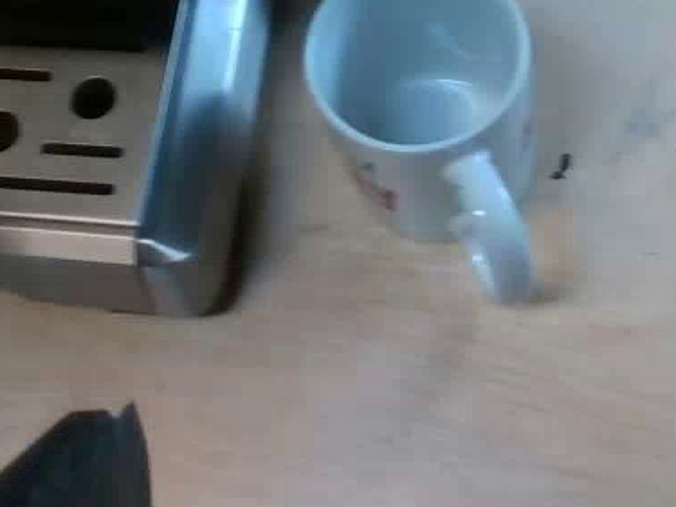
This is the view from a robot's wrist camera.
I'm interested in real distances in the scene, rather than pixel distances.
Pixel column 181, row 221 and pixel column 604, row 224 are 174 mm apart.
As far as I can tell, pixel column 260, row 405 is 456 mm from the camera.
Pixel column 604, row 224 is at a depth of 456 mm.
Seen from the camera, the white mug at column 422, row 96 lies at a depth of 475 mm.
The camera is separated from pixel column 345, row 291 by 466 mm.
